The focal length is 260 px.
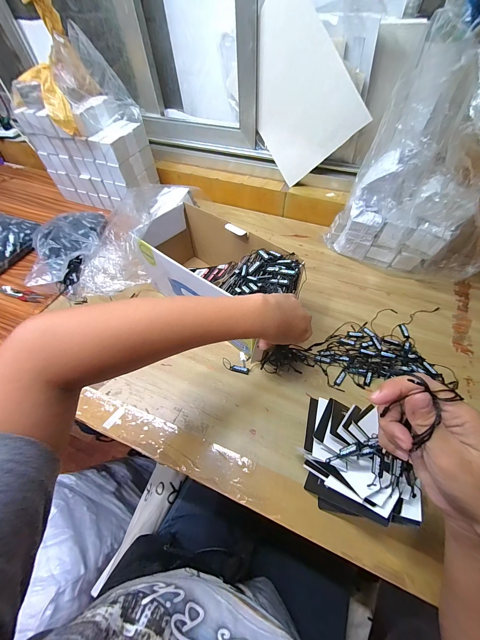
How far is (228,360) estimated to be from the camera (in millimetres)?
436

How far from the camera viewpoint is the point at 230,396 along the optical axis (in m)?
0.402

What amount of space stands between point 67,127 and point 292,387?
69.8 cm

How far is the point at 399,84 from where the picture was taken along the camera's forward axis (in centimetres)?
35.6

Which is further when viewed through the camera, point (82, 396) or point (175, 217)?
point (175, 217)

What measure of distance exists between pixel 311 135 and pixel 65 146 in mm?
580

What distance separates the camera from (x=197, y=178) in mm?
701

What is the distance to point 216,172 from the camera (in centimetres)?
70.5

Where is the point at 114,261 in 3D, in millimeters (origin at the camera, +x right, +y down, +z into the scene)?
(-201, -95, 411)

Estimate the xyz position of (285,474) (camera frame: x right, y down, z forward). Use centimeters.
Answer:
(5.9, 20.4, 33.7)

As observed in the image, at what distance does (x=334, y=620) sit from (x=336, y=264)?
0.624 meters

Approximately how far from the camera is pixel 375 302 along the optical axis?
1.651ft

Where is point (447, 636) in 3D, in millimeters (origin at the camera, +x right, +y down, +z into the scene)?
(181, 276, 222)

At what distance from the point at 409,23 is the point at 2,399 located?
666mm

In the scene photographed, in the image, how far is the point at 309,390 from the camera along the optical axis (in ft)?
1.325

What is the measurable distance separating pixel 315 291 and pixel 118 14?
2.494 ft

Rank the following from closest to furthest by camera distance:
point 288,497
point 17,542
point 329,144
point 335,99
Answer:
1. point 17,542
2. point 288,497
3. point 335,99
4. point 329,144

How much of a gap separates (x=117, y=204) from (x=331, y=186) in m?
0.557

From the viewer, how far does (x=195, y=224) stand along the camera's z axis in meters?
0.508

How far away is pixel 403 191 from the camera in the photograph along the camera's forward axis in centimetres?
43.5

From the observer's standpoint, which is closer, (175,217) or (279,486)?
(279,486)

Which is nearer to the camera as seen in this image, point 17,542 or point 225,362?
point 17,542

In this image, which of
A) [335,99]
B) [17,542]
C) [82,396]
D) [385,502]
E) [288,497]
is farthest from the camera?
[335,99]
